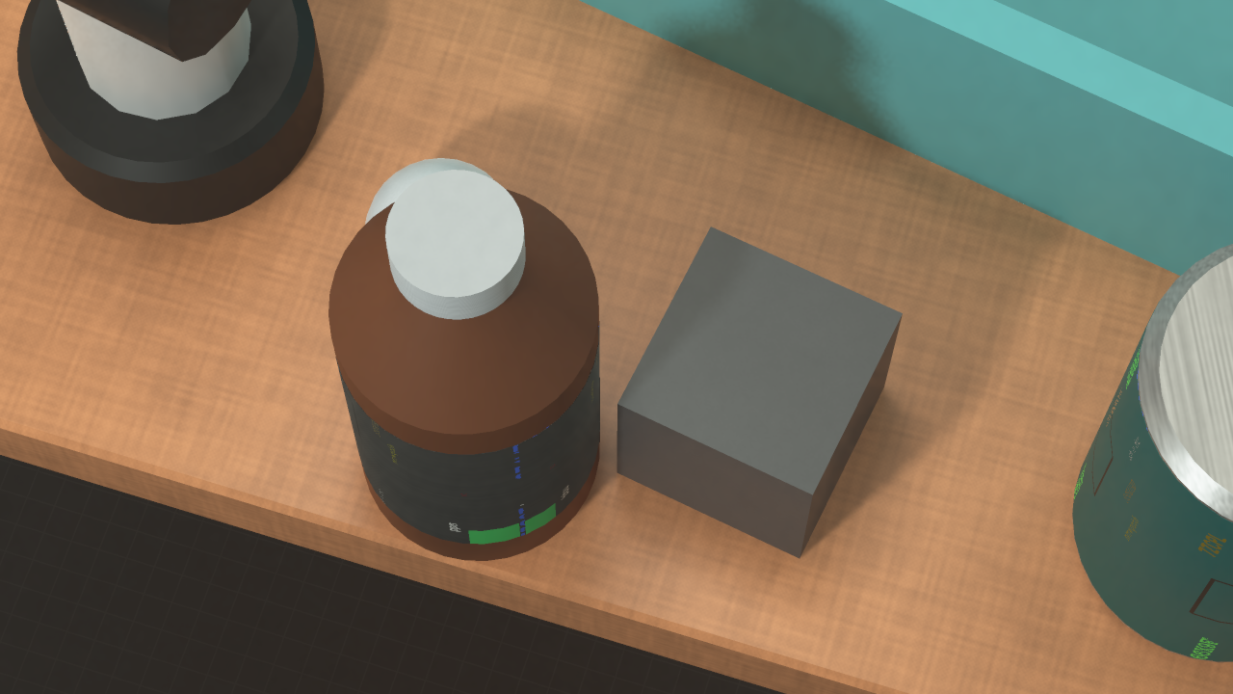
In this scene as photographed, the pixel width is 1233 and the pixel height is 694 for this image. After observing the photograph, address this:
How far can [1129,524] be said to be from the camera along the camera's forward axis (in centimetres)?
70.6

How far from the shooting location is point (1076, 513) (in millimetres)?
756

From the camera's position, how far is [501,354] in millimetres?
661

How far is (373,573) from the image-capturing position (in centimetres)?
174.0

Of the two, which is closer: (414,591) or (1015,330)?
(1015,330)

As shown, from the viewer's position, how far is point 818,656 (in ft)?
2.474

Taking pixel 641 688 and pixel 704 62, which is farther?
pixel 641 688

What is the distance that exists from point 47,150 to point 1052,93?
266 mm

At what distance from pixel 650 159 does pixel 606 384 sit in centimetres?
6.6

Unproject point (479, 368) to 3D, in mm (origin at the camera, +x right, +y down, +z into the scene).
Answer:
(-31, 5, 661)

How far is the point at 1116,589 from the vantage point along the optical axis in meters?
0.740

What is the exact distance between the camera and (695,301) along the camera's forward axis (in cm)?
73.2

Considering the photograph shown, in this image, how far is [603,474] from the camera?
77.1 centimetres

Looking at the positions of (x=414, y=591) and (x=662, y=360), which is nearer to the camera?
(x=662, y=360)

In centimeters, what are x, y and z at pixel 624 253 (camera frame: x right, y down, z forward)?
(0.2, -2.5, 79.4)

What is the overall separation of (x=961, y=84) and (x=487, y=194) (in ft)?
0.537

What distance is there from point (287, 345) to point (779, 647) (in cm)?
15.2
